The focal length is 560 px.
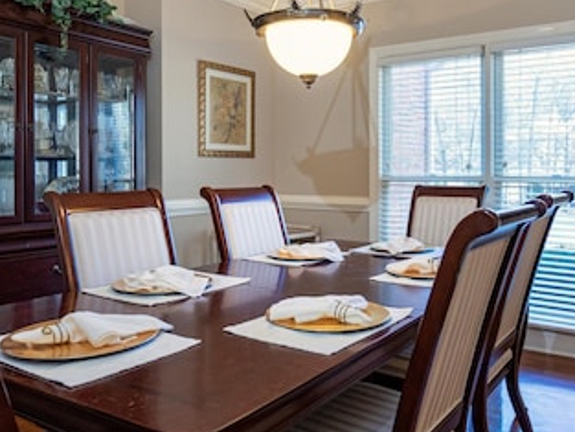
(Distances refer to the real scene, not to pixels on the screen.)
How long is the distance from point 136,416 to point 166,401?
0.23 feet

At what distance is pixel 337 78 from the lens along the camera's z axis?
423 centimetres

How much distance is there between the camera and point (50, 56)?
10.4 ft

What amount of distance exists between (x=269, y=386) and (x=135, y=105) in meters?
2.84

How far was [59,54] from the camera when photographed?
10.5 feet

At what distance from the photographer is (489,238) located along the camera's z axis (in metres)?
1.19

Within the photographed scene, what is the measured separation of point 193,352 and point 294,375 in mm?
278

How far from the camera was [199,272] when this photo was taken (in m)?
2.20

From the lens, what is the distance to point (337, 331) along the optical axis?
139cm

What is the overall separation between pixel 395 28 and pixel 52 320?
3.17m

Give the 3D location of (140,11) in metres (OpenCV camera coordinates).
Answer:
(-0.97, -1.37, 3.79)

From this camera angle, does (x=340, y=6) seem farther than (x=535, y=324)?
Yes

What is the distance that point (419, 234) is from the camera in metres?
3.00

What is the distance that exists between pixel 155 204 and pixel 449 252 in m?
1.60

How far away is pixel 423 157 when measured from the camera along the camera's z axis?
3864 mm

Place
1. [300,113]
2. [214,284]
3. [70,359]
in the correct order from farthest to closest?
[300,113], [214,284], [70,359]

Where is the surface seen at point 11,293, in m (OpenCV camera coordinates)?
(-1.33, 0.36, 2.93)

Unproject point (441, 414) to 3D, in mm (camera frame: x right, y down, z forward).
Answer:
(378, 477, 1383)

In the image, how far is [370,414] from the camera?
5.06 feet

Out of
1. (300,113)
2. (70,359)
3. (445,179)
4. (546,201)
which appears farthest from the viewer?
(300,113)

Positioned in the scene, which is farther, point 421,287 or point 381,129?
point 381,129

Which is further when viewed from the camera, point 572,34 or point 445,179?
point 445,179

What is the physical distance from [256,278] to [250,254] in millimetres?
628
